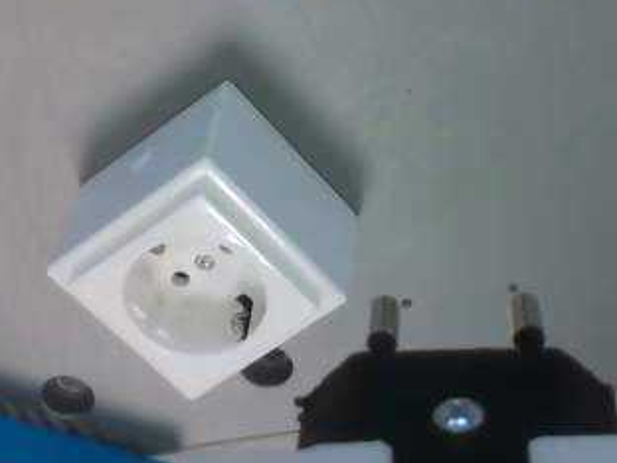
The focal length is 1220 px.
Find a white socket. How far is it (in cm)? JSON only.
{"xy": [210, 246], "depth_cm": 35.0}
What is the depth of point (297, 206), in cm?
35.1
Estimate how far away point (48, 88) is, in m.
0.36
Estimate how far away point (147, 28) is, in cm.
35.2
